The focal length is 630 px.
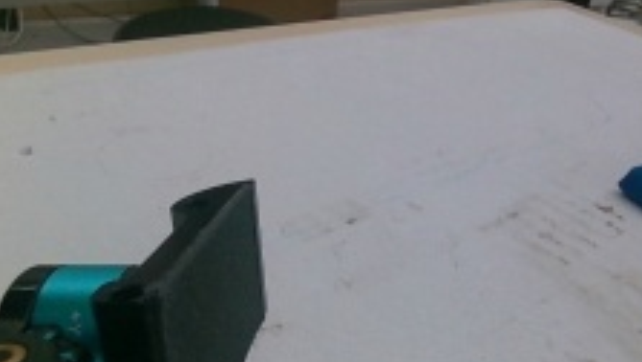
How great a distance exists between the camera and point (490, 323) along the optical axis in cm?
21.7

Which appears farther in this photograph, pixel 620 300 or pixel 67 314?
pixel 620 300

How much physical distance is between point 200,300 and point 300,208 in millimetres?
191

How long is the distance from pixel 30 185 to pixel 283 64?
0.620 ft

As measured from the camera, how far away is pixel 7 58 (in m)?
0.395

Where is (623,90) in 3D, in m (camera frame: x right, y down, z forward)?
(0.223, -0.068, 0.439)

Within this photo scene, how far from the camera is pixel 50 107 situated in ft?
1.122

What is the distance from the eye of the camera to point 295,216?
0.884 ft

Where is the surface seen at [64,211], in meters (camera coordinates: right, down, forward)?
(-0.100, 0.012, 0.265)

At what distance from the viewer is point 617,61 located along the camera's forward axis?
49.6cm

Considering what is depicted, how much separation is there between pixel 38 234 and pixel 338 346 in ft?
0.406

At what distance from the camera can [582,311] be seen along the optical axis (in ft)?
0.736

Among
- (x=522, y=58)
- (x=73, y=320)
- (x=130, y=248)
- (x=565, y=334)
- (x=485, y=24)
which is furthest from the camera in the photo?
(x=485, y=24)

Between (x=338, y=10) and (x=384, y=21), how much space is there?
218.5 cm

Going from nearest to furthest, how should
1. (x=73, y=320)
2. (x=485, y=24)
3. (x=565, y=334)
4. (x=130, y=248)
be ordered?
(x=73, y=320)
(x=565, y=334)
(x=130, y=248)
(x=485, y=24)

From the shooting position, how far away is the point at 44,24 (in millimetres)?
2212

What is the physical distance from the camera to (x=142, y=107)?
35.0cm

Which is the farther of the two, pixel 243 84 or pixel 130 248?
pixel 243 84

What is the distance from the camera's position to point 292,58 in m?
0.430

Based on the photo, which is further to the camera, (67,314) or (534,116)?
(534,116)

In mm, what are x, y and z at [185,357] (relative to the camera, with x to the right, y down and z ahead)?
(-16, 22, 79)

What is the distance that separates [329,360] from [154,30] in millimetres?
1048
